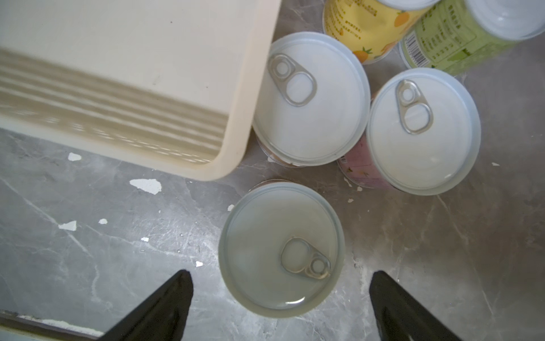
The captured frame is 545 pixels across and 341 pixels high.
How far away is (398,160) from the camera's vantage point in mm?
123

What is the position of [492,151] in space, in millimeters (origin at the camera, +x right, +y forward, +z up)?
(220, 194, 19)

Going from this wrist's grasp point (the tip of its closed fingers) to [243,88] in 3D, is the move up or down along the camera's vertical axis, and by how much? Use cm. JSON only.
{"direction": "up", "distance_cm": 8.8}

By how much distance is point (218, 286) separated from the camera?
17.2cm

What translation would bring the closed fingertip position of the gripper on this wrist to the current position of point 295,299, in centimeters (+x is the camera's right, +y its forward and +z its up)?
(1.0, 1.8, -1.9)

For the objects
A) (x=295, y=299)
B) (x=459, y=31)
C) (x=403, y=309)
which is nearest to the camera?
(x=403, y=309)

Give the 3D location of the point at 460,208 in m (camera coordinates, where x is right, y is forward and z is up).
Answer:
(0.184, 0.192, -0.035)

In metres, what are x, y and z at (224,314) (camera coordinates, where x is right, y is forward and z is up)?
(-0.048, 0.172, -0.120)

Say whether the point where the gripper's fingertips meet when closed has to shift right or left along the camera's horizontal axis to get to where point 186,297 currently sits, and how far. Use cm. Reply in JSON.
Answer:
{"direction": "left", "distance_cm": 4.6}

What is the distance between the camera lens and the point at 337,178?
182 mm

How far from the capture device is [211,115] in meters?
0.173

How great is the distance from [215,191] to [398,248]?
18.2 cm

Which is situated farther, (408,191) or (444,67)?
(444,67)

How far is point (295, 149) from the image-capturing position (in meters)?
0.119

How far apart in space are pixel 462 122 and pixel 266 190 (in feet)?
0.444

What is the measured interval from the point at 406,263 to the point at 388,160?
124 mm

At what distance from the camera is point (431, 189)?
0.407ft

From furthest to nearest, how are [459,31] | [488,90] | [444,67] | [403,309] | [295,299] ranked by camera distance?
[488,90], [444,67], [459,31], [295,299], [403,309]

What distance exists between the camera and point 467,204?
0.631 feet

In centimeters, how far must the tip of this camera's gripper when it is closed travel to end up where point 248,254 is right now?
2.4

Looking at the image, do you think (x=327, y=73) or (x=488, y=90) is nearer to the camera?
(x=327, y=73)

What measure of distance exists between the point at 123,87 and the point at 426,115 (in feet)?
0.785

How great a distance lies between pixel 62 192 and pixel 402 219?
12.19 inches

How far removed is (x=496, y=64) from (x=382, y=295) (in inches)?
10.14

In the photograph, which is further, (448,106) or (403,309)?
(448,106)

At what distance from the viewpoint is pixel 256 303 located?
0.362 ft

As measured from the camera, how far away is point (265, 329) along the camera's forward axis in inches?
6.88
